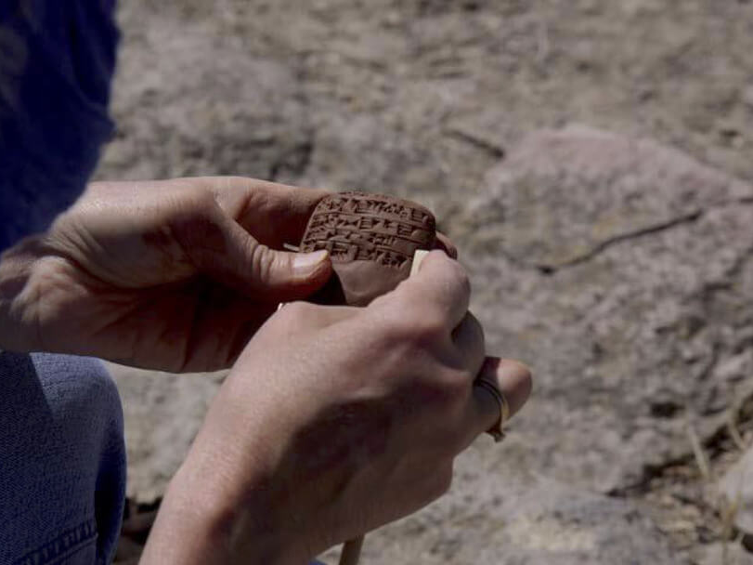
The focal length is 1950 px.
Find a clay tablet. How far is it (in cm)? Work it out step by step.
Location: (367, 243)
Edges: (311, 299), (429, 211)
Apparent span = √((429 − 311)² + (299 − 211)²) = 147 px
True span ≈ 5.0 cm
Depth = focal length × true span ÷ apparent span = 1950 × 5.0 ÷ 147 = 66.3 cm
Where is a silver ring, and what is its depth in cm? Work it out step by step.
Location: (501, 407)
Edges: (486, 378), (505, 438)
Apparent span = √((505 − 486)² + (438 − 378)²) = 63 px
True span ≈ 2.0 cm
Depth = focal length × true span ÷ apparent span = 1950 × 2.0 ÷ 63 = 61.9 cm
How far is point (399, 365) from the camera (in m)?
0.59
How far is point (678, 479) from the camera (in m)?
0.89
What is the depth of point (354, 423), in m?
0.58
